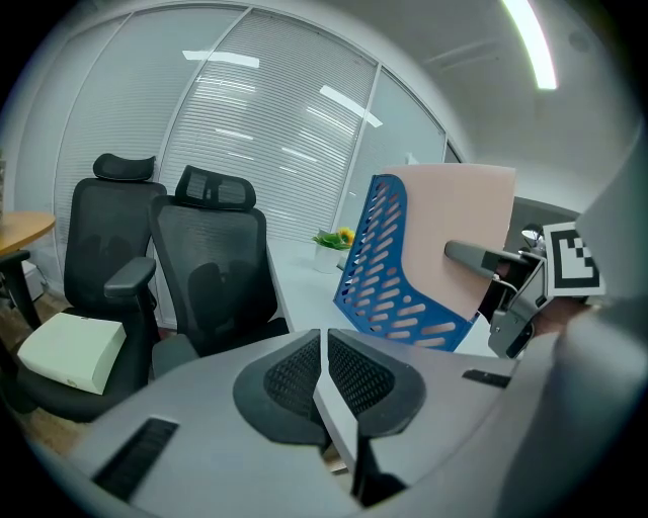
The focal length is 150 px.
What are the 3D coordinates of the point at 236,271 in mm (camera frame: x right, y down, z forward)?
(-356, 61, 578)

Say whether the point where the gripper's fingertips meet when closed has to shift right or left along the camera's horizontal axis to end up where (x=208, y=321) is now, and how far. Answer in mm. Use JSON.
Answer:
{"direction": "left", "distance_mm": 427}

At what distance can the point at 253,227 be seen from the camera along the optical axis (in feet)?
2.20

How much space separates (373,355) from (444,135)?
233.4 centimetres

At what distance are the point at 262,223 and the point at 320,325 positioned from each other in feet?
2.02

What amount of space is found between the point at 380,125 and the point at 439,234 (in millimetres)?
1216

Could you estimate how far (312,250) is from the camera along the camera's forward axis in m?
0.82

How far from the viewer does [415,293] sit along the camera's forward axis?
0.19 m

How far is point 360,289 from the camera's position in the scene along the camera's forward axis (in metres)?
0.29

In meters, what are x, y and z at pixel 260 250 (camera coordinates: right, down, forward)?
(-0.292, -0.030, 0.687)

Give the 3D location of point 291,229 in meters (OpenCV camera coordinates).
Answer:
(-0.187, -0.163, 0.876)

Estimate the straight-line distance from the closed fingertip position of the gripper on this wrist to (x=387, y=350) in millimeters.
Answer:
48

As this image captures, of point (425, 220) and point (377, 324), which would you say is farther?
point (377, 324)

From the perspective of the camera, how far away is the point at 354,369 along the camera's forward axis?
0.246 feet

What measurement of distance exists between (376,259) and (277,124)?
0.89 m

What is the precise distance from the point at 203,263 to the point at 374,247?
56.4 cm

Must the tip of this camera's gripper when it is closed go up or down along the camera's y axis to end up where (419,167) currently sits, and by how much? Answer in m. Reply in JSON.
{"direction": "up", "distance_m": 0.201}

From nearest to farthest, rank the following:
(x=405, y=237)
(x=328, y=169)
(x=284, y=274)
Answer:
(x=405, y=237) < (x=284, y=274) < (x=328, y=169)

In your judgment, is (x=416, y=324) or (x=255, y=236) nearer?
(x=416, y=324)

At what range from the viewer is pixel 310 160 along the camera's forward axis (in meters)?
0.80

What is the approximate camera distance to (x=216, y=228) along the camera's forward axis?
53.2 cm

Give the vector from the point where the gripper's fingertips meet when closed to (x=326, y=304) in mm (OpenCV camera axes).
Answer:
(0, 57, 236)

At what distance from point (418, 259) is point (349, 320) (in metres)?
0.18

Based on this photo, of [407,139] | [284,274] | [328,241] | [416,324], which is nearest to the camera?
[416,324]

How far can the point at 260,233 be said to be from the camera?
701 millimetres

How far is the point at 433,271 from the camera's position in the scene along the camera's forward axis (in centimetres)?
18.4
